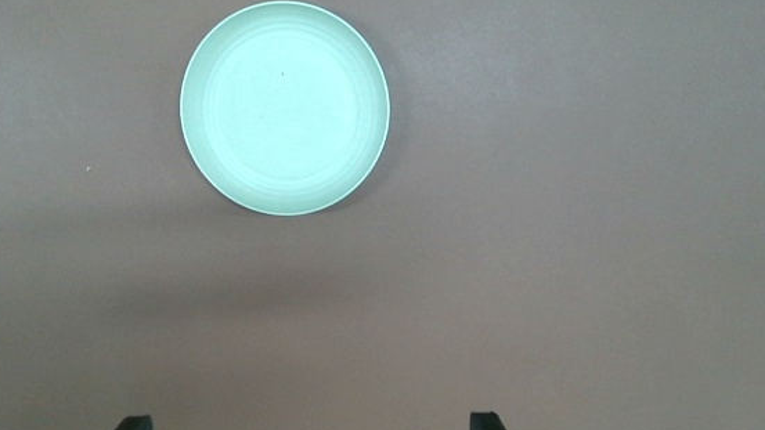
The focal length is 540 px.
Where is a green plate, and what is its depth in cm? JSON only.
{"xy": [284, 87], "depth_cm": 58.6}
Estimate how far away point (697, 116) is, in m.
0.58
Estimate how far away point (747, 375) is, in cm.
63.6
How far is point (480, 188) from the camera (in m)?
0.60
